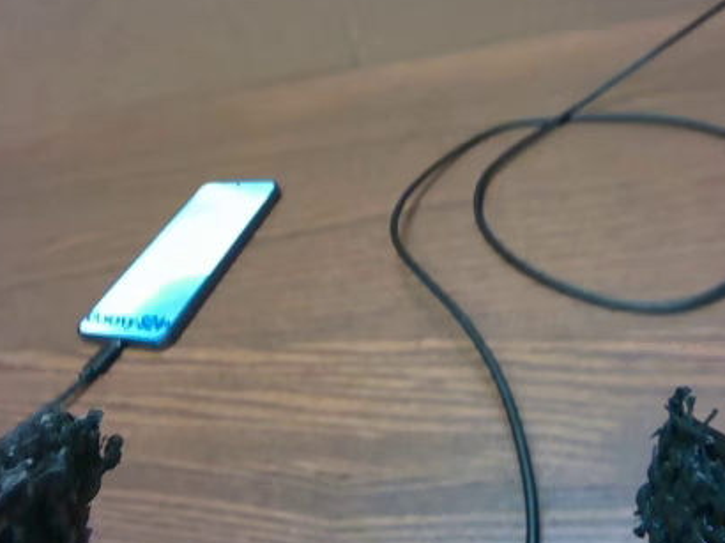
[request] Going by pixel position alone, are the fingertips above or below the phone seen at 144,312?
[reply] Below
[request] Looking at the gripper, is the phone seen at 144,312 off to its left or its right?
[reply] Left
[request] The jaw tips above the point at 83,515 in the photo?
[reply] Yes
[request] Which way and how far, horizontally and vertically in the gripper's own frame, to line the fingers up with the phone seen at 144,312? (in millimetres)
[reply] 150 millimetres left / 123 millimetres down
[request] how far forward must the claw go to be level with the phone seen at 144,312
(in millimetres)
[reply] 233 millimetres
